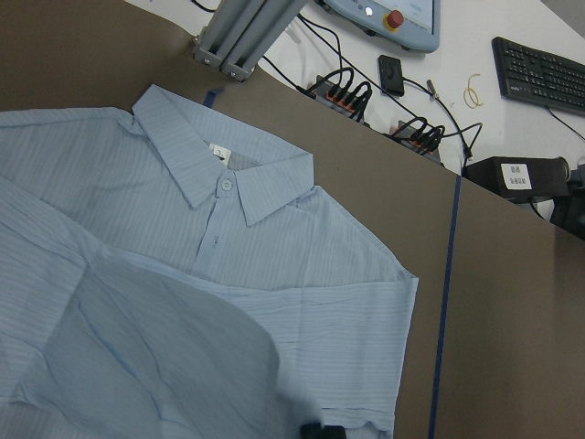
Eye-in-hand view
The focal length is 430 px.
The point at <506, 392> and the point at <49, 285> differ in depth, and the closer of them is the point at <49, 285>.
The point at <476, 305> and the point at <168, 91> differ in depth, and the closer of them is the point at <168, 91>.
The point at <35, 359> and the point at <375, 212> differ in depth, and the closer of them is the point at <35, 359>.
Measured from the camera, the point at <413, 179> is 617 millimetres away.
The vector from the point at <49, 285> to the point at <413, 179> has a length of 474 millimetres.
